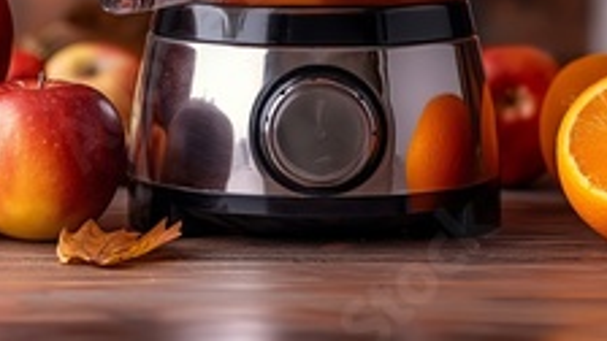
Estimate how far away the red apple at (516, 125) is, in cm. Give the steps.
Endpoints: (514, 44), (533, 183)
Physical size ≈ 10.3 cm
Apparent size = √((533 − 514)² + (183 − 44)²) = 140 px
Focal length ≈ 2090 px
Depth = focal length × physical size / apparent size = 2090 × 10.3 / 140 = 153.8 cm
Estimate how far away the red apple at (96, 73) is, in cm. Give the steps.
Endpoints: (48, 58), (132, 106)
Physical size ≈ 8.0 cm
Apparent size = √((132 − 48)² + (106 − 58)²) = 97 px
Depth = focal length × physical size / apparent size = 2090 × 8.0 / 97 = 172.4 cm
